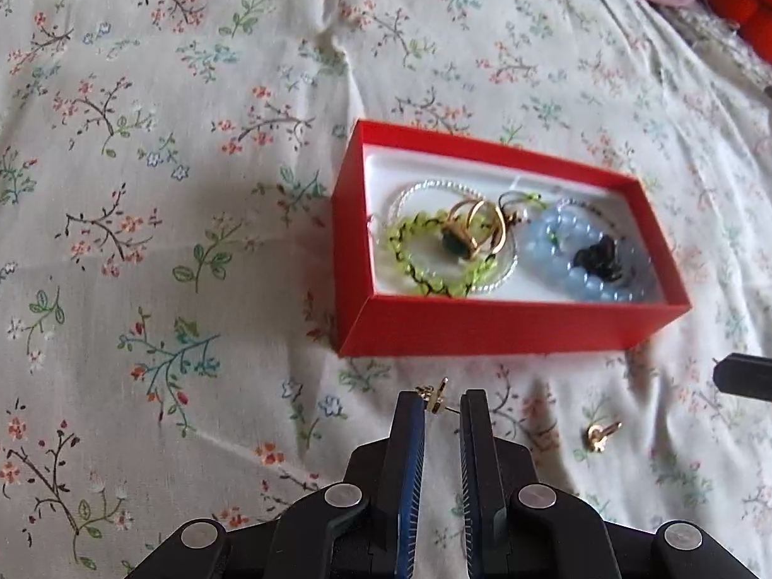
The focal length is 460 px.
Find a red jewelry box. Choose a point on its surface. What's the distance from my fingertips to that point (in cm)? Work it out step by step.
Where the fingertips would meet: pixel (447, 397), depth ≈ 13.1 cm
Red jewelry box: pixel (376, 324), depth ≈ 17.8 cm
Ahead = object depth - fingertip depth = 17.8 - 13.1 = 4.7 cm
Right of the fingertips ≈ -2.8 cm
Down from the fingertips ≈ -1.6 cm
Total distance = √(ahead² + right² + down²) = √(4.7² + (-2.8)² + (-1.6)²) = 5.7 cm
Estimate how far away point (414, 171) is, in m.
0.22
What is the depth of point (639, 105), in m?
0.41
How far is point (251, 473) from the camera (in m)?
0.16
